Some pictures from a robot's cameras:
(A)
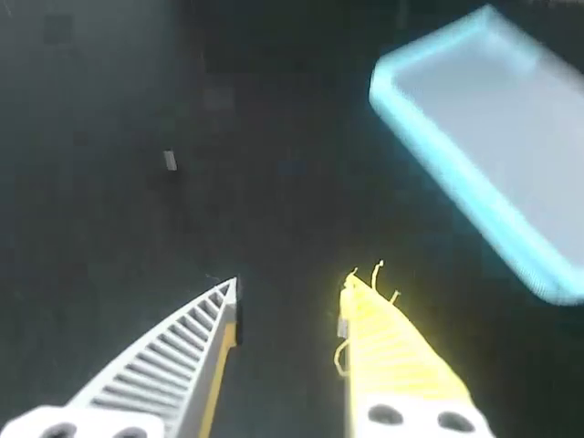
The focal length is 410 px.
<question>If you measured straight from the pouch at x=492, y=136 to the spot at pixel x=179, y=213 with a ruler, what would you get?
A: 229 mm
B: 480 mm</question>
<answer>A</answer>
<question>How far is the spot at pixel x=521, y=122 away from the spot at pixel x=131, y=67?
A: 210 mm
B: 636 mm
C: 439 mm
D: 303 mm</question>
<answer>D</answer>
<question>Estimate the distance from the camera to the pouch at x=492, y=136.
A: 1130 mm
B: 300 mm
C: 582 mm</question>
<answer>B</answer>
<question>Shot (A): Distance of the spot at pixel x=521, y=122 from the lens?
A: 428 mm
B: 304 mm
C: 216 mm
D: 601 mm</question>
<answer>B</answer>
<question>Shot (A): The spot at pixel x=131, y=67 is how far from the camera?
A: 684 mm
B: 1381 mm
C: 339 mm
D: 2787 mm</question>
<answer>C</answer>
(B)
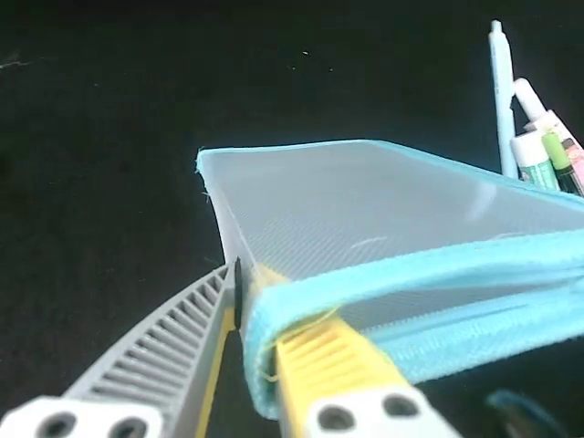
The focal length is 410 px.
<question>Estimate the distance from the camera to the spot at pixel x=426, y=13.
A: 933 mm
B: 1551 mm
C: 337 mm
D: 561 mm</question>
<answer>C</answer>
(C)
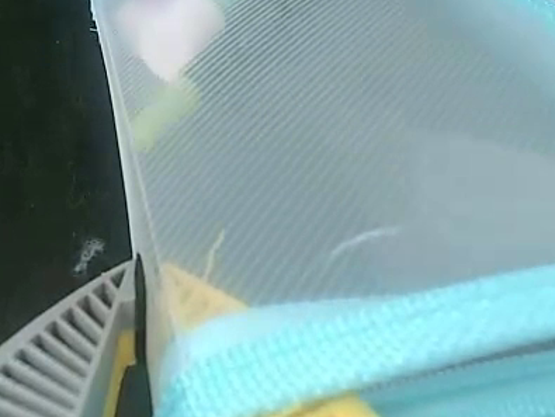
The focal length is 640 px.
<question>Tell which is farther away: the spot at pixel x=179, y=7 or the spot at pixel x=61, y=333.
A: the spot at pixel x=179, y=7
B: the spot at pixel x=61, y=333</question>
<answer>A</answer>
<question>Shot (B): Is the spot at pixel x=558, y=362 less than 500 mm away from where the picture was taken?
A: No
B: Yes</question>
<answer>B</answer>
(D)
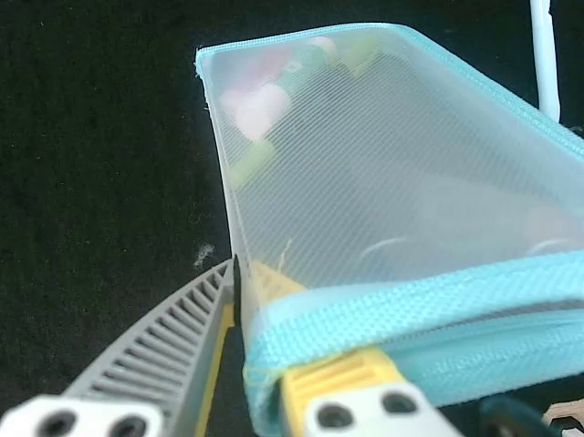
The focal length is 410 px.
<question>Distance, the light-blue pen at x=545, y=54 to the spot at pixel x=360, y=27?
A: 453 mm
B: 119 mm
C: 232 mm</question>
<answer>B</answer>
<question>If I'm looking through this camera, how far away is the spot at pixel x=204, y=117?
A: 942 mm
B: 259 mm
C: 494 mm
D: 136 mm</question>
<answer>B</answer>
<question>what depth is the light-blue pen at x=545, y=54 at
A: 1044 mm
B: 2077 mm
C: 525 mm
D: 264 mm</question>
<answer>D</answer>
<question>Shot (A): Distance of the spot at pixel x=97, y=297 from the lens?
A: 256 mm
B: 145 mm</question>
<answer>A</answer>
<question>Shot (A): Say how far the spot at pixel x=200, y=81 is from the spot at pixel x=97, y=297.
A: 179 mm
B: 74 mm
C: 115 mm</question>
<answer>A</answer>
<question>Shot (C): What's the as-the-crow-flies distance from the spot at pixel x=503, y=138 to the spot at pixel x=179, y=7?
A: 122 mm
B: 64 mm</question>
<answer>A</answer>
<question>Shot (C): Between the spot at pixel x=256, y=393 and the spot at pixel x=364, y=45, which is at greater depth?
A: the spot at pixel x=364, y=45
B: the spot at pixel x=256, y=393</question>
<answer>A</answer>
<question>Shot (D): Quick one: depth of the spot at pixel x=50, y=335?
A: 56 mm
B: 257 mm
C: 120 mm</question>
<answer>B</answer>
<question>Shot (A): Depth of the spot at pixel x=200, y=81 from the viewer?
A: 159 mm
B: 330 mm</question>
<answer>B</answer>
